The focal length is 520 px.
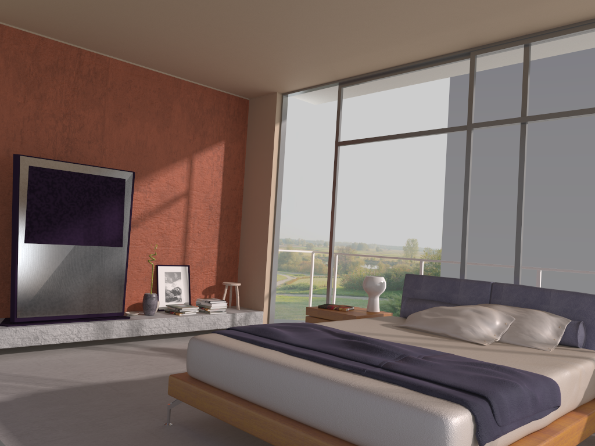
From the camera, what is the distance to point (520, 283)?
455 centimetres

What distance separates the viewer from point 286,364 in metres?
2.61

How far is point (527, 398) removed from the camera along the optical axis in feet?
7.71

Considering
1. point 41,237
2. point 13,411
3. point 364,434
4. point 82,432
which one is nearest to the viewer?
point 364,434

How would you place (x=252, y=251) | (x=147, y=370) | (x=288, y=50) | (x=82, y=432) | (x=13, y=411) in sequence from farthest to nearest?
(x=252, y=251) > (x=288, y=50) > (x=147, y=370) > (x=13, y=411) > (x=82, y=432)

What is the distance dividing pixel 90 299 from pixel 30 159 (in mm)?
1475

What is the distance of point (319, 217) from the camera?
941 inches

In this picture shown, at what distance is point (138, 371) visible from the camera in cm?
443

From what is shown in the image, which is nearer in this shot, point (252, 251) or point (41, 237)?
point (41, 237)

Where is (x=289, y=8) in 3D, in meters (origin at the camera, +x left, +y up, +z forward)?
(0.07, 1.81, 4.36)

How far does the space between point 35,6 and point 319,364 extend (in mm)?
4138

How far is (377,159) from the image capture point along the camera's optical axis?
79.5 feet

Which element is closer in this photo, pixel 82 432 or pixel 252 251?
pixel 82 432

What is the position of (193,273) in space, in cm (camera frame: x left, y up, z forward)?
(133, -65, 662)

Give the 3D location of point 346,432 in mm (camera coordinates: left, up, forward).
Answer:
(-214, -924, 2273)

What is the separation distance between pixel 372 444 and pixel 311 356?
0.64m

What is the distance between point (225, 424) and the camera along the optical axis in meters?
3.28

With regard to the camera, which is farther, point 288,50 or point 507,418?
point 288,50

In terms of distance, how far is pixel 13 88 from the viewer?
5.11m

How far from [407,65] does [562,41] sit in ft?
4.85

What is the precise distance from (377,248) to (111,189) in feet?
64.3

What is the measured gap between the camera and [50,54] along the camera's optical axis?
5353mm

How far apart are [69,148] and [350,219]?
19160 millimetres
